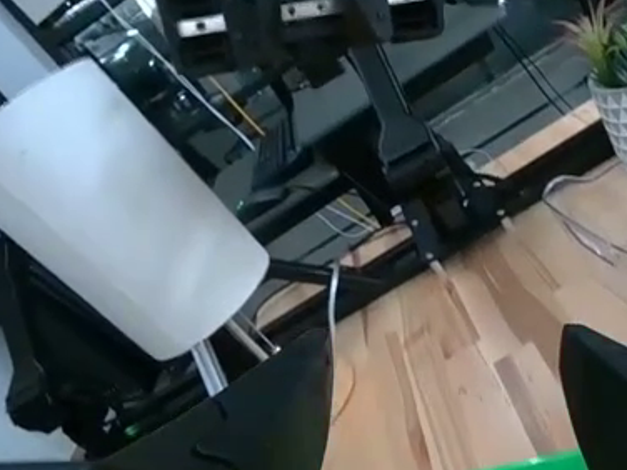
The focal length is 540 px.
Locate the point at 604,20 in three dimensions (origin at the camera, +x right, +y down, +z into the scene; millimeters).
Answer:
(331, -246, 578)

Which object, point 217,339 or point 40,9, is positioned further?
point 40,9

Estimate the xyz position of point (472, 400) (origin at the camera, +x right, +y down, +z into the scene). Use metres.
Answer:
(0.155, 0.162, 0.504)

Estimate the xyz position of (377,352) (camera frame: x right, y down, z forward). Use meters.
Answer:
(0.082, 0.148, 0.671)

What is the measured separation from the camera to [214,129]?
372.8 cm

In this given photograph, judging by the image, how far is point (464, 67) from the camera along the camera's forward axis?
43.37 inches

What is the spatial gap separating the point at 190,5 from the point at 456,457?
0.412 meters

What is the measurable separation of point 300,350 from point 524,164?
82.0 centimetres

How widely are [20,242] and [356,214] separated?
0.788 meters

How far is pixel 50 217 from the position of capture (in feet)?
1.554

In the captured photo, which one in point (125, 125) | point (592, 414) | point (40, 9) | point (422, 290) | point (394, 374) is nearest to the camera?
point (592, 414)

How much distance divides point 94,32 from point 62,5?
0.205 meters

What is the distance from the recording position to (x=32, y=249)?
1.648 ft

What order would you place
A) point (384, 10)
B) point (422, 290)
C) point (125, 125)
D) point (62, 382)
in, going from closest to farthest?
point (384, 10) → point (125, 125) → point (422, 290) → point (62, 382)

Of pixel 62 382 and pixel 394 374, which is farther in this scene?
pixel 62 382

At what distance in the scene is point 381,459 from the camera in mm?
521

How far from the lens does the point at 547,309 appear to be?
536mm

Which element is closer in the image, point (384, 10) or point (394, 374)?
point (384, 10)

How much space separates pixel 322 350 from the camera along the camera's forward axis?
0.303 ft

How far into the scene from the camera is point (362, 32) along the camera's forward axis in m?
0.369

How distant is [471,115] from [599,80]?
3.188 metres

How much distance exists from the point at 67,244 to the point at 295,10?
0.277m

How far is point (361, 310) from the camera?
2.551 ft
